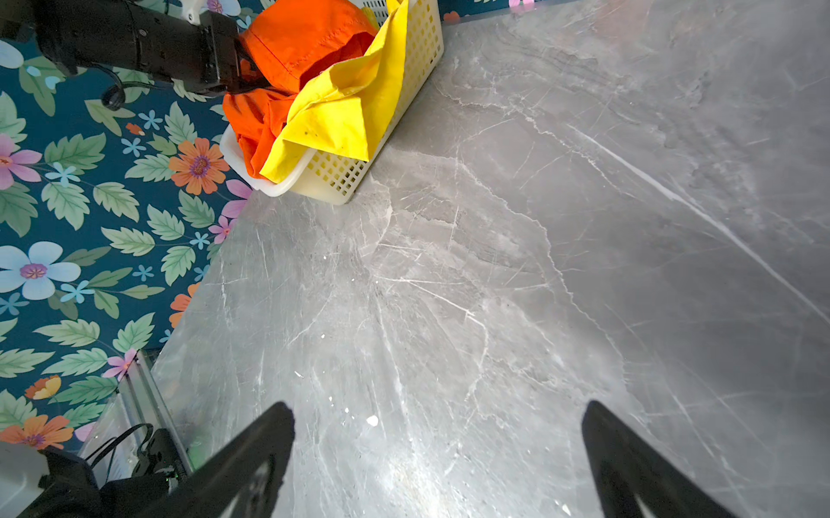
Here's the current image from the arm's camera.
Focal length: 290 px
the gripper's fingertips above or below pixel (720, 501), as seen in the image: Above.
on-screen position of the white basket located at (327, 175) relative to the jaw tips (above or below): Above.
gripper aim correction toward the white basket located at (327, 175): 13.2 cm to the left, 0.2 cm up.
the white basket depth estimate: 36.8 cm.
